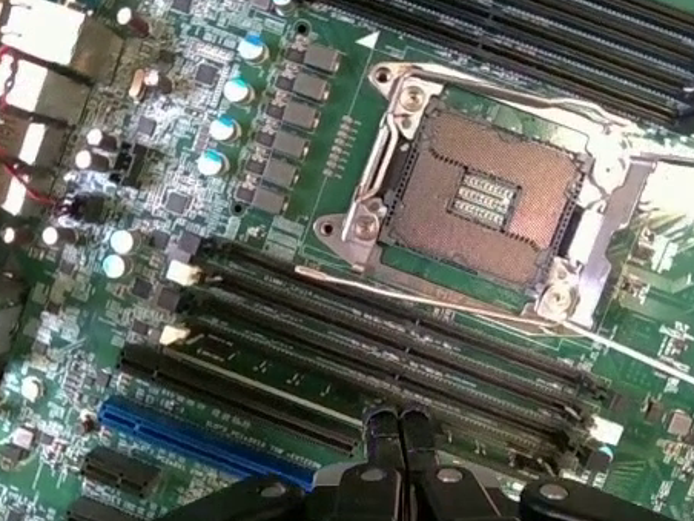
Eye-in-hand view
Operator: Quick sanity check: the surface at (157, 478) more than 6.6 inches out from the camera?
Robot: yes
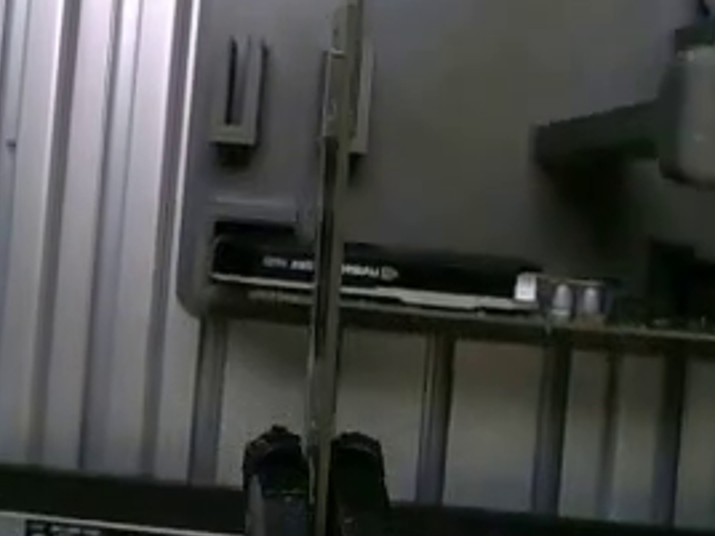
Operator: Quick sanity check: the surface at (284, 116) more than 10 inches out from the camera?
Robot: yes
